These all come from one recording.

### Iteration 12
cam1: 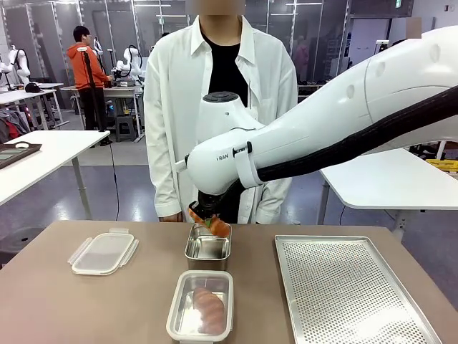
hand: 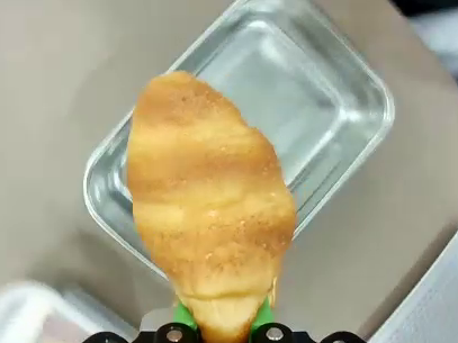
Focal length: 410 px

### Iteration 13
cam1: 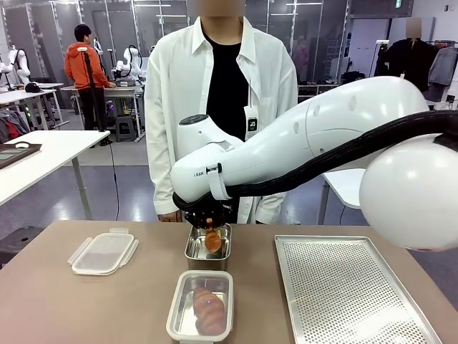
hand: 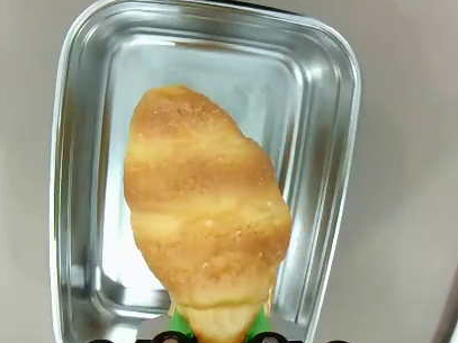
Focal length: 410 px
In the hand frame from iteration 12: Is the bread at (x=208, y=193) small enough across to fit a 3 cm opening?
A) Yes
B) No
B

